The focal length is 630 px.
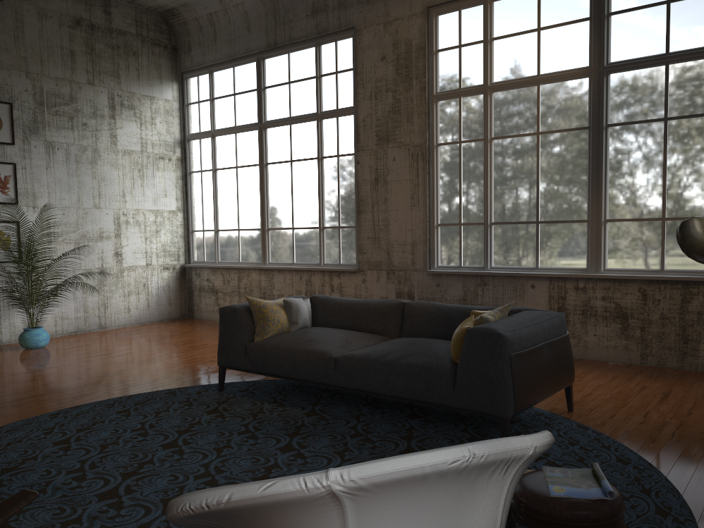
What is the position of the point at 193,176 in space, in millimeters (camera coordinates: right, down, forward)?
(-2799, -1544, 11104)

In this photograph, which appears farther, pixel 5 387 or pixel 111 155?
pixel 111 155

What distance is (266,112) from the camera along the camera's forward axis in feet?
32.7

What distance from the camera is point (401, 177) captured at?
844 centimetres

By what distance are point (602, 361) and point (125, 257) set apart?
742 centimetres

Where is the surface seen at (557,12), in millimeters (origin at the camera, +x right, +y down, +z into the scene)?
(2331, -2853, 7180)

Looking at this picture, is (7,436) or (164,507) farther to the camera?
(7,436)

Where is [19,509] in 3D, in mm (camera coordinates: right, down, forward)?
(-1132, 836, 2104)

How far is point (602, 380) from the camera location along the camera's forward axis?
20.0 feet

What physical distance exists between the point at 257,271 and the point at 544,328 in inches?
248

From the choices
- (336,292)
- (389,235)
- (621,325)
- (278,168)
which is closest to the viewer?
(621,325)

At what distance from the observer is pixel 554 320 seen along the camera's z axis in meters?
4.80

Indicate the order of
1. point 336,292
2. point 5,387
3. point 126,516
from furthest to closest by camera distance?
point 336,292, point 5,387, point 126,516

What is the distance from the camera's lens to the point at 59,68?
369 inches

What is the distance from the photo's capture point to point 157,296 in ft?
35.4

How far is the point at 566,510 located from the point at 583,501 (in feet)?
0.27

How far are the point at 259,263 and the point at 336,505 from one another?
9.08 meters

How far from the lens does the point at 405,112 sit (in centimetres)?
835

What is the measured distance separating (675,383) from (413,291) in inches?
136

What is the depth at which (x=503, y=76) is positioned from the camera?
24.9ft

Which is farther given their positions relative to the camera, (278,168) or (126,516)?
(278,168)

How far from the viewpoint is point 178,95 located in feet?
36.4

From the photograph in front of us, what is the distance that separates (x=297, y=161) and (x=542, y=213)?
394 cm
